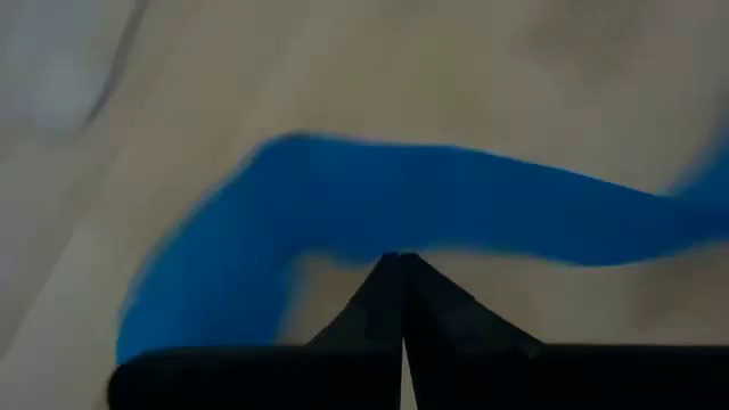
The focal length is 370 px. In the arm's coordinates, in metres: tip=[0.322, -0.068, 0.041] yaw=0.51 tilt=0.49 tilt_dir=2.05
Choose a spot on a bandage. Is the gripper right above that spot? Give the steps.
Bandage: pixel (456, 194)
Going straight down, the gripper lands at: (390, 268)
Gap right in the picture ≈ 0.029 m
Gap up in the picture ≈ 0.031 m
Picture right, in the arm's axes = (cos(yaw), sin(yaw)) = (cos(0.51), sin(0.51)) = (0.873, 0.488)
Picture up, in the arm's axes = (-sin(yaw), cos(yaw)) = (-0.488, 0.873)
Move = gap right × picture right + gap up × picture up = 0.029 × (0.873, 0.488) + 0.031 × (-0.488, 0.873) = (0.010, 0.041) m
Goal = tip + move = (0.322, -0.068) + (0.010, 0.041) = (0.332, -0.027) m
Distance to move = √(0.010² + 0.041²) = 0.042 m
Lined up (within 0.02 m)? 0.042 ≥ 0.02, so no
